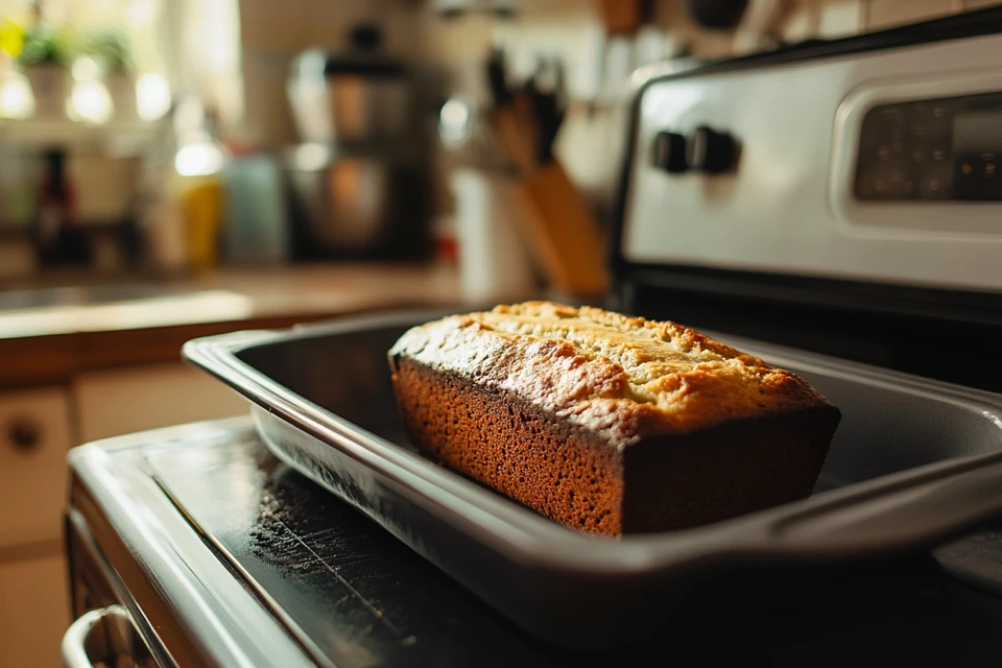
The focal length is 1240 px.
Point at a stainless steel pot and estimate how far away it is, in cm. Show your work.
Location: (357, 203)
Edges: (289, 190), (430, 216)
Apparent span = √((430 − 289)² + (216 − 190)²) = 143 px
Real span ≈ 20.0 cm
Depth = focal length × real span / apparent span = 1240 × 20.0 / 143 = 173.4 cm
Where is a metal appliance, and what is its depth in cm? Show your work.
Location: (359, 154)
Edges: (355, 27), (363, 257)
Apparent span = √((363 − 355)² + (257 − 27)²) = 230 px
Real span ≈ 31.7 cm
Depth = focal length × real span / apparent span = 1240 × 31.7 / 230 = 170.9 cm
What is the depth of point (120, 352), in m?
1.227
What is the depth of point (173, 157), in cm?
178.6
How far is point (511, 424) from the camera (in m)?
0.747
